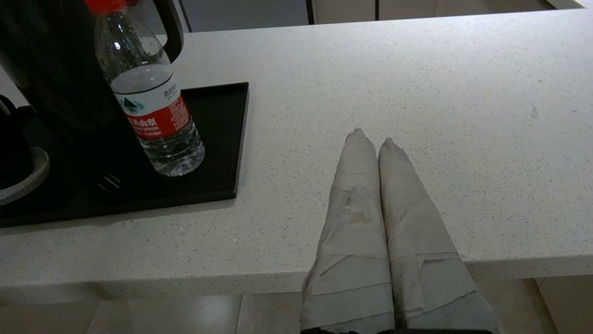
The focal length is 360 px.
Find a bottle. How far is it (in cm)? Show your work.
Location: (134, 62)
Edges: (113, 91), (169, 62)
Apparent size = sqrt((169 - 113)^2 + (91 - 62)^2) = 63 px
Actual size: about 6.3 cm
Distance from the camera = focal length * actual size / apparent size = 360 * 6.3 / 63 = 36.0 cm
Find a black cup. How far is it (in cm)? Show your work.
Location: (10, 164)
Edges: (10, 101), (10, 186)
Apparent size = 186 - 101 = 85 px
Actual size: about 10.3 cm
Distance from the camera = focal length * actual size / apparent size = 360 * 10.3 / 85 = 43.6 cm
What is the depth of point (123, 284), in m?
0.352
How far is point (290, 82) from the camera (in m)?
0.602
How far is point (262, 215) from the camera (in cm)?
40.0
